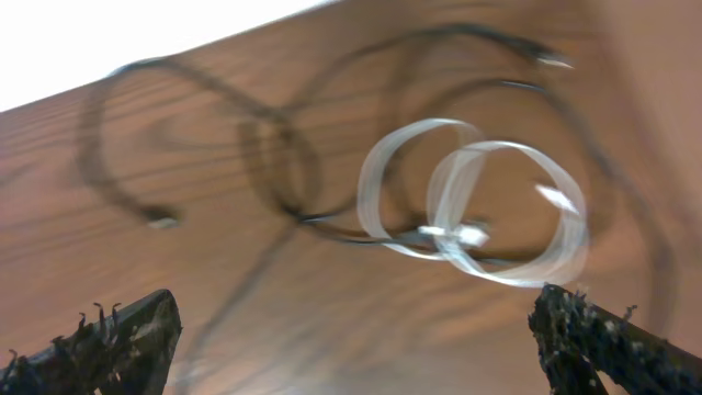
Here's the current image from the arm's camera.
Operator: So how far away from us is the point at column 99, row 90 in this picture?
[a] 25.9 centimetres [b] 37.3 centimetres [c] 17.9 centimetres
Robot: [b]
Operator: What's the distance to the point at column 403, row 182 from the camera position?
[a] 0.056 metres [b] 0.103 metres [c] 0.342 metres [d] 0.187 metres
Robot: [c]
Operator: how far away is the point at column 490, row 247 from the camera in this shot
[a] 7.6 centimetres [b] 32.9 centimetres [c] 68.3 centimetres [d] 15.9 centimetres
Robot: [b]
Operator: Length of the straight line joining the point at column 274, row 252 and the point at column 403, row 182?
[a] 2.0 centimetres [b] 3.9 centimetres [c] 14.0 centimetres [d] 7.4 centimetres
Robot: [c]
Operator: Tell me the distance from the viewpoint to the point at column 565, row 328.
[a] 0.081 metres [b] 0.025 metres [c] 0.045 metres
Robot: [a]
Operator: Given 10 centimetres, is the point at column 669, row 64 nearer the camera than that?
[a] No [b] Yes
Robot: [a]
